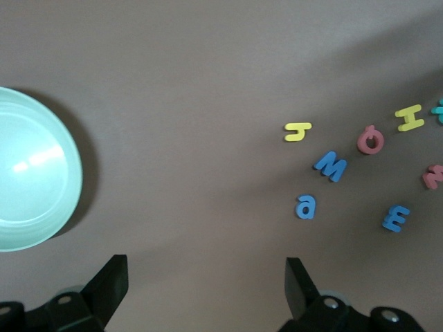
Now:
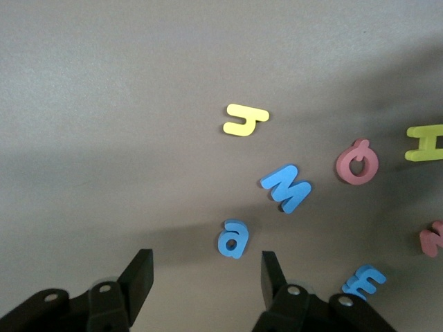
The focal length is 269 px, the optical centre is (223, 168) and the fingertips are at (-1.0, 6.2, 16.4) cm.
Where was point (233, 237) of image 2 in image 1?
[306, 205]
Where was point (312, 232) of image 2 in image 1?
[354, 190]
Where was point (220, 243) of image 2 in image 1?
[298, 211]
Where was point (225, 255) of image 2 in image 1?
[303, 218]
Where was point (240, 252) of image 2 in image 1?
[312, 214]
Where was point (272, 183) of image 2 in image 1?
[322, 165]
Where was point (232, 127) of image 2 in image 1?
[290, 137]
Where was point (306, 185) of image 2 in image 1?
[343, 161]
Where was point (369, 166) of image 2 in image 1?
[378, 140]
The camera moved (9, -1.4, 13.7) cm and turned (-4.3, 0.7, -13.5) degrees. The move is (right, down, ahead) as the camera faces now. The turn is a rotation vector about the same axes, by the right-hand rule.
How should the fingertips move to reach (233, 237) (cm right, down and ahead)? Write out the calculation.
Same point in image 1: (306, 205)
Lens distortion: small
With the camera's turn undone = (306, 205) rotated by (4.3, -0.7, 13.5) degrees = (293, 202)
Shift in x = 293 - 233 = 60 px
Pixels from centre = 293 - 223 = 70 px
Depth = (focal length × move right - pixels from centre × move ahead) / shift = (269 × 9 - 70 × 13.7) / 60 = (2421 - 959) / 60 = 1462 / 60 = 24.4 cm
Right of the camera = (x - centre x) × depth / focal length = (233 - 223) × 24.4 / 269 = 0.9 cm
Down from the camera = (y - centre y) × depth / focal length = (237 - 168) × 24.4 / 269 = 6.3 cm
Offset = (right, down, depth) - fingertips = (0.9, 6.3, 24.4) - (-1.0, 6.2, 16.4) = (1.9, 0.1, 8.0) cm
Between the fingers? no
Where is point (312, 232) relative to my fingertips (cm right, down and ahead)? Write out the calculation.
Same point in image 1: (354, 190)
Lens distortion: small
With the camera's turn undone = (354, 190) rotated by (4.3, -0.7, 13.5) degrees = (343, 199)
Shift in y = 199 - 232 = -33 px
Pixels from centre = 199 - 168 = 31 px
Depth = (focal length × move down - pixels from centre × move ahead) / shift = (269 × (-1.4) - 31 × 13.7) / (-33) = (-376.6 - 424.7) / (-33) = -801.3 / (-33) = 24.3 cm
Right of the camera = (x - centre x) × depth / focal length = (312 - 223) × 24.3 / 269 = 8.0 cm
Down from the camera = (y - centre y) × depth / focal length = (232 - 168) × 24.3 / 269 = 5.8 cm
Offset = (right, down, depth) - fingertips = (8.0, 5.8, 24.3) - (-1.0, 6.2, 16.4) = (9.0, -0.4, 7.9) cm
Between the fingers? no
